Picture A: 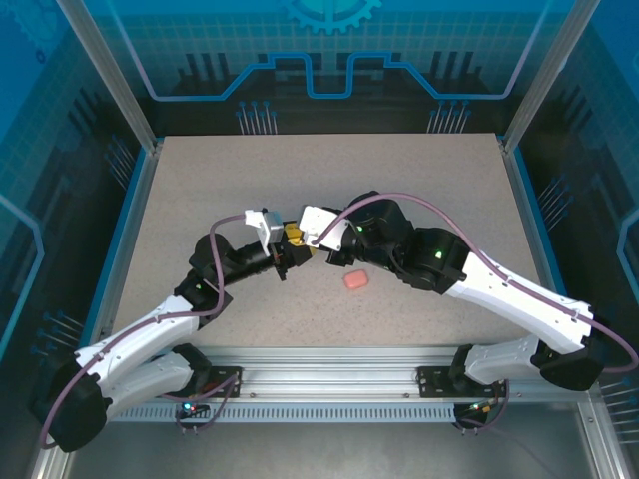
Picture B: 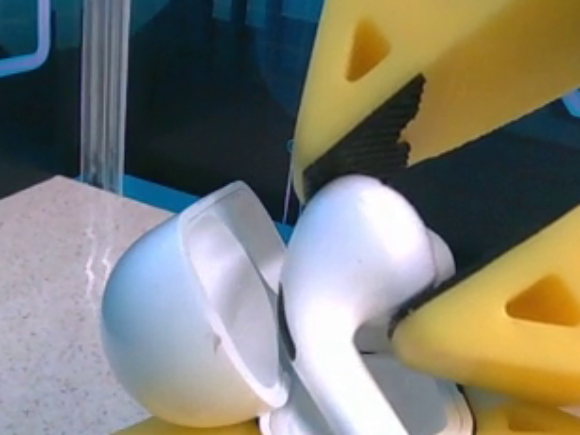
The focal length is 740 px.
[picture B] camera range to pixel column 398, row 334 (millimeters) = 71
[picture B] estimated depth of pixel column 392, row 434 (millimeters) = 71
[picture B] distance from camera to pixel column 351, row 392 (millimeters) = 72
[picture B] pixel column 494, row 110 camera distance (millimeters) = 93
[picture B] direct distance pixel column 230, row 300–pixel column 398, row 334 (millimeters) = 17
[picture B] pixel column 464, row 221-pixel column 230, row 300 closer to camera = pixel column 230, row 300
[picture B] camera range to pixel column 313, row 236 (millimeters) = 74
